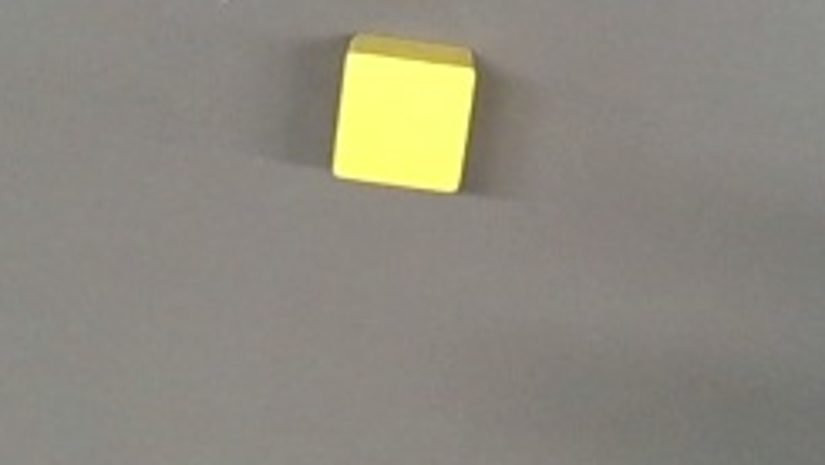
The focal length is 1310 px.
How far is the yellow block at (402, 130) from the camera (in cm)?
50.7
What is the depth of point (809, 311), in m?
0.55
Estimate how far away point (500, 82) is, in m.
0.54
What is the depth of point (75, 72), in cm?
55.4
